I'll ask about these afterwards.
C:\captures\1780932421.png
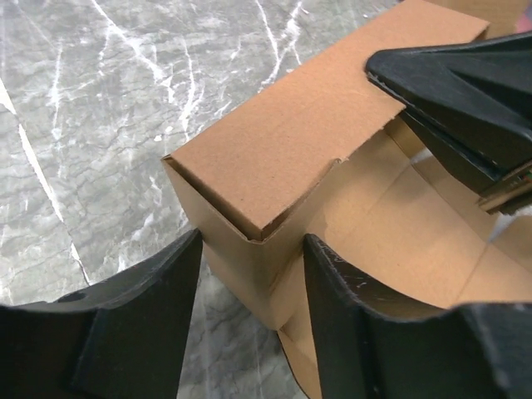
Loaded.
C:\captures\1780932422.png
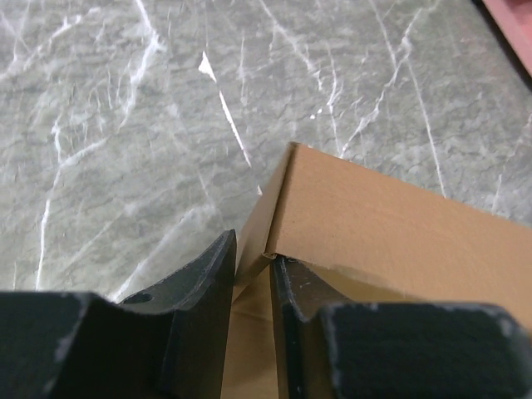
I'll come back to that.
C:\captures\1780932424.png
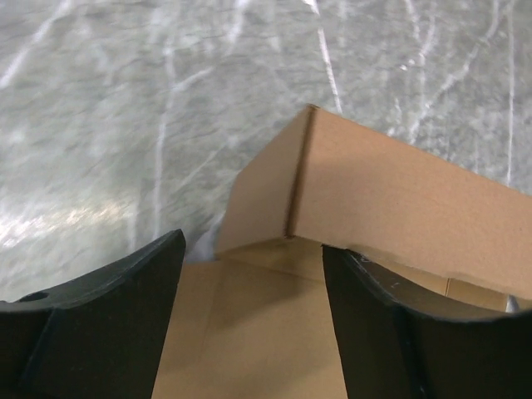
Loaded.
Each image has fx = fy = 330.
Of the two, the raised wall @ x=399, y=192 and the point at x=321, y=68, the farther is the point at x=321, y=68.
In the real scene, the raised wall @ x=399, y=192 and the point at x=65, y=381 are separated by 11.6 centimeters, point to point.
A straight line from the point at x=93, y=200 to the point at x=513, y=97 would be 35.6 centimeters long.
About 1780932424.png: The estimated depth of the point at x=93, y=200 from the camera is 17.0 centimeters.
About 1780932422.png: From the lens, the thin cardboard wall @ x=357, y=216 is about 12.0 centimeters away.
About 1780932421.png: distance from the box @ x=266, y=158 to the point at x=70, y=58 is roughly 17.3 centimeters
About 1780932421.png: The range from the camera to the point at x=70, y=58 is 21.0 centimeters.
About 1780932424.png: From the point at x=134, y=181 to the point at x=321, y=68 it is 14.6 centimeters.
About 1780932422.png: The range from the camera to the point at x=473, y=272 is 12.4 centimeters.
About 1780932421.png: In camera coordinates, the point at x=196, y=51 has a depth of 24.8 centimeters.
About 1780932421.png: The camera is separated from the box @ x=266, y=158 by 12.3 centimeters.
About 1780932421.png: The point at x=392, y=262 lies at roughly 22.1 centimeters from the camera.
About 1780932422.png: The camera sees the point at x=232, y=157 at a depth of 22.3 centimeters.
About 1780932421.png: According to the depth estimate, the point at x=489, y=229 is 23.9 centimeters from the camera.
